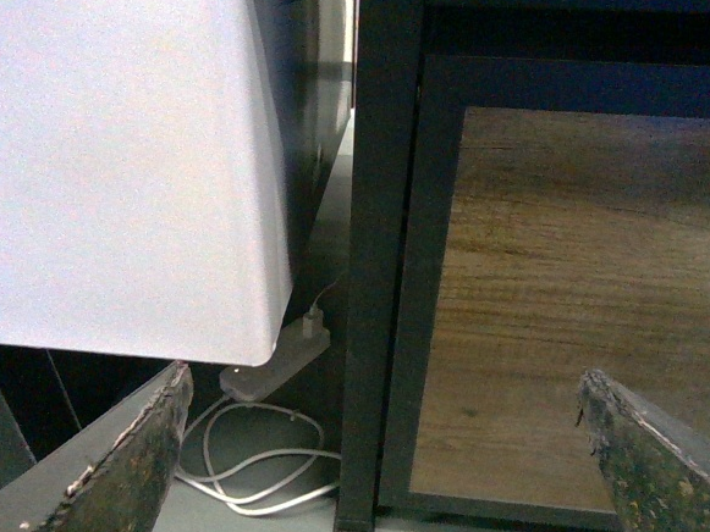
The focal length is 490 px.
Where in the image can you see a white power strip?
(269, 372)

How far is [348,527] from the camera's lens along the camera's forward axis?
59.8cm

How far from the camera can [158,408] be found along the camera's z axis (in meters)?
0.08

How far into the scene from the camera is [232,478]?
0.68 m

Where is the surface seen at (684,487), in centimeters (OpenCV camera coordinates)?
(5.0, 3.3, 7.3)

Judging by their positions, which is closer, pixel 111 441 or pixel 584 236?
pixel 111 441

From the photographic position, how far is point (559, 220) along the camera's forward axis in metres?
0.34

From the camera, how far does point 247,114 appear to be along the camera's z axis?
0.26 meters

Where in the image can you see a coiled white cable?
[256, 470]

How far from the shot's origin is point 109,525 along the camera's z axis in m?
0.07

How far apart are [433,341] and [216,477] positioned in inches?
17.31

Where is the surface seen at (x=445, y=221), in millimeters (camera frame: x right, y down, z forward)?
(63, -31, 346)

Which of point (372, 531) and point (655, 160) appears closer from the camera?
point (655, 160)

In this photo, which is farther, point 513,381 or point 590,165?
point 513,381

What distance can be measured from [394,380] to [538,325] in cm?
13.1

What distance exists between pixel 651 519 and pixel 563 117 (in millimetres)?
272

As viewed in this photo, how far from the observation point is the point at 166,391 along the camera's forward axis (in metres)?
0.09

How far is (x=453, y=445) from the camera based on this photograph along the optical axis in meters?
0.48

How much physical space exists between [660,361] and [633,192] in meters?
0.16

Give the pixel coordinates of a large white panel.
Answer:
[109, 166]
